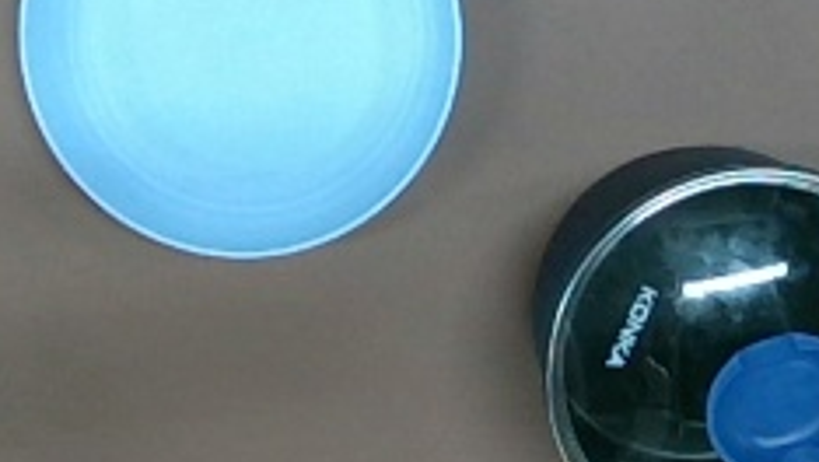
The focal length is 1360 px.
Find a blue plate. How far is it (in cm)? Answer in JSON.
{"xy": [239, 36], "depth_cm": 62.8}
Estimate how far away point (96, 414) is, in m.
0.651
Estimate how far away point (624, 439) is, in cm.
54.9
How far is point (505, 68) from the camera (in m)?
0.629
